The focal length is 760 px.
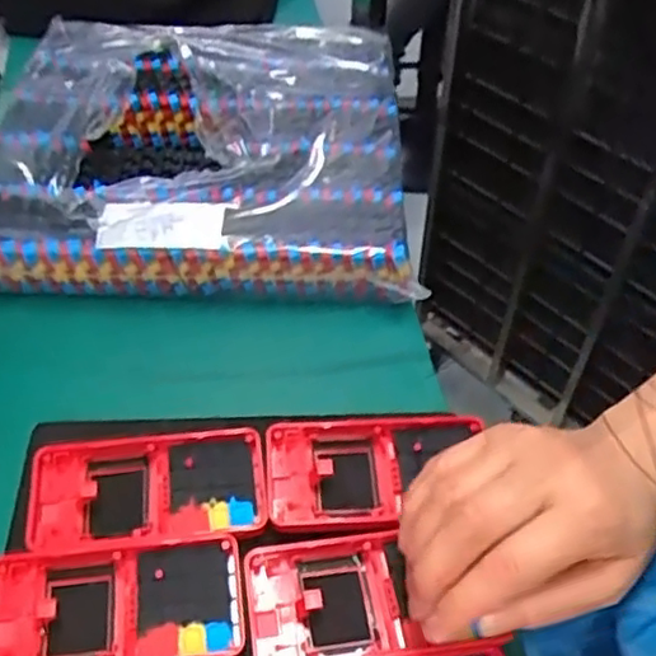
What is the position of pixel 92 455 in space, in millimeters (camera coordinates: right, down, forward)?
(-131, 71, 412)

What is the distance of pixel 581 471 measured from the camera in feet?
1.032

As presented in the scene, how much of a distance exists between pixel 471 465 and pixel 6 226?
34.3 centimetres

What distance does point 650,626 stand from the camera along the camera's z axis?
34.5 cm

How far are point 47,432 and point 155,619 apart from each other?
0.143m

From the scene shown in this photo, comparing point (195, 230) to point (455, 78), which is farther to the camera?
point (455, 78)

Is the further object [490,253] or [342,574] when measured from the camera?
[490,253]

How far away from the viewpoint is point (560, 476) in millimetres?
315

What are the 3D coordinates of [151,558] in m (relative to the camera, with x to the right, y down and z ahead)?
(-0.089, 0.117, 0.374)

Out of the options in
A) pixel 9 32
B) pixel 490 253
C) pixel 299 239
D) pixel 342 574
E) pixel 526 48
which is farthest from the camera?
pixel 490 253

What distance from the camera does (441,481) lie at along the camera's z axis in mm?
334

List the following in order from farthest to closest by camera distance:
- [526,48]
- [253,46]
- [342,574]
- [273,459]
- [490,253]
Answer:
[490,253] → [526,48] → [253,46] → [273,459] → [342,574]

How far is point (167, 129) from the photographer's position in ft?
2.034

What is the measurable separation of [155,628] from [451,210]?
2.822 feet

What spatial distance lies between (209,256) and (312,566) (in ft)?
0.697

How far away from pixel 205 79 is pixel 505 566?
0.463 meters

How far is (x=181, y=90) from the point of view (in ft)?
1.969

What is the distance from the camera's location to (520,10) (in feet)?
2.875

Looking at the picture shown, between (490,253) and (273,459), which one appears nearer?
(273,459)

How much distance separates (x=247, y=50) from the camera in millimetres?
641

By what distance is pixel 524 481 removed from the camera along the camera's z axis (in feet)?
1.043

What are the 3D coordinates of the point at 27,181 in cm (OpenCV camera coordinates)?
(-21.4, -10.4, 53.6)
